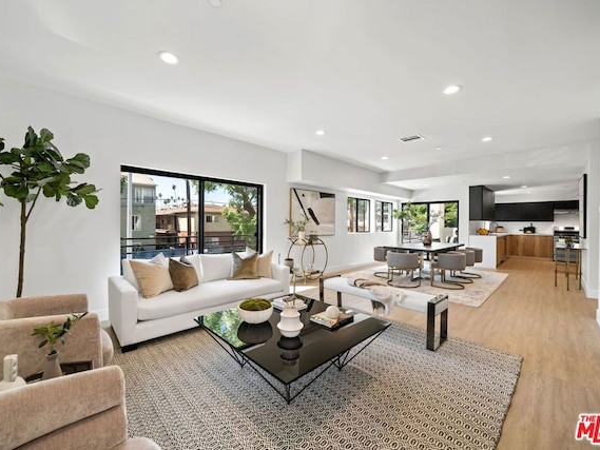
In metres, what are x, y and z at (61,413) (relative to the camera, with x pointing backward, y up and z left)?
(-0.97, -0.70, 0.89)

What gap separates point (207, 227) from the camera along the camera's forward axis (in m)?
4.59

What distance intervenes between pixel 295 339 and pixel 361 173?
5711mm

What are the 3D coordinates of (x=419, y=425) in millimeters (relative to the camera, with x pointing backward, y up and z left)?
(-1757, -1271, -751)

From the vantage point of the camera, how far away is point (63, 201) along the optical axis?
3051mm

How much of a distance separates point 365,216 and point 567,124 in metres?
4.87

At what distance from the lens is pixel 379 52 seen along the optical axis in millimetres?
2360

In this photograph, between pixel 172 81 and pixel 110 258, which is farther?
pixel 110 258

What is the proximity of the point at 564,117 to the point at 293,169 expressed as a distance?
412 cm

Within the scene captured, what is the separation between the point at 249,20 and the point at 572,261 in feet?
32.1

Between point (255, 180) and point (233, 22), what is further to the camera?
point (255, 180)

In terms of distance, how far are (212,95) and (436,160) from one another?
5.29m

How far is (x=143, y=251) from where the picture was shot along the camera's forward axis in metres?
3.92

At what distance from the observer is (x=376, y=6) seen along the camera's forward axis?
6.10 feet

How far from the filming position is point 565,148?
5.13m

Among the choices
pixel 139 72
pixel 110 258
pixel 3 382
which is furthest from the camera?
pixel 110 258

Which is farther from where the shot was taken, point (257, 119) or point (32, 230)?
point (257, 119)

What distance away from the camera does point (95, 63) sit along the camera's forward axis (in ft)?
8.12

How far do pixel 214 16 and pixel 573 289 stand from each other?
23.8ft

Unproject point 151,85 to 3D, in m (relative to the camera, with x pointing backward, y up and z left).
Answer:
(-2.88, 1.51, 1.62)

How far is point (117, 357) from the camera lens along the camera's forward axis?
248cm

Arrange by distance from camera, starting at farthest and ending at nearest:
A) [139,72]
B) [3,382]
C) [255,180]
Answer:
[255,180]
[139,72]
[3,382]

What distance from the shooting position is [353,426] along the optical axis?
1.73m
